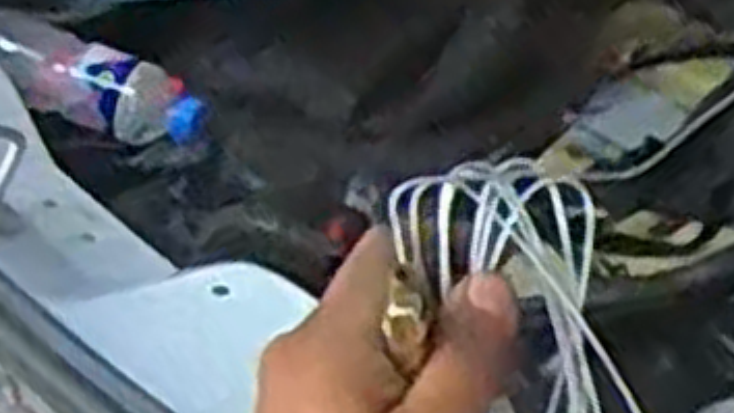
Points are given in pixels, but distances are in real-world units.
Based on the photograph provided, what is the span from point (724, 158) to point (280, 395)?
63.8cm

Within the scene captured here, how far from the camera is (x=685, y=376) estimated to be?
87.4cm

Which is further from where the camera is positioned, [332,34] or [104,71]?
[332,34]

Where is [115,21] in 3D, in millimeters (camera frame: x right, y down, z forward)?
(-198, -145, 1131)

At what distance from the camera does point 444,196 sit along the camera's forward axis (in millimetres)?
487

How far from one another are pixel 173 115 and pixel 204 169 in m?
0.05

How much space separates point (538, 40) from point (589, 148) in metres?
0.15

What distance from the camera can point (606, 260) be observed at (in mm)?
989

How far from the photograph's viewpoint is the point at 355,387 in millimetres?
450

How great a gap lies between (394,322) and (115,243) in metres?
0.35

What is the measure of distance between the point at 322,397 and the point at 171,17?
735 mm

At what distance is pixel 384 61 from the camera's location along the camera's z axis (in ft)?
3.92

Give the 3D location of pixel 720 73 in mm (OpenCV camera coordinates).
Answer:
(272, -103, 1144)

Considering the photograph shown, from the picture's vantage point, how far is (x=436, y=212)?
48.9 centimetres

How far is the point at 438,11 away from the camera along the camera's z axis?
118.6cm

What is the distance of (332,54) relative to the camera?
1.19m

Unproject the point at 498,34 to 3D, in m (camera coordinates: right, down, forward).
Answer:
(0.109, -0.143, 1.216)

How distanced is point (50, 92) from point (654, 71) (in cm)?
46.6

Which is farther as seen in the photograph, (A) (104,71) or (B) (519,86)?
(B) (519,86)

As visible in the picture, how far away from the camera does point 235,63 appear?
117.2cm
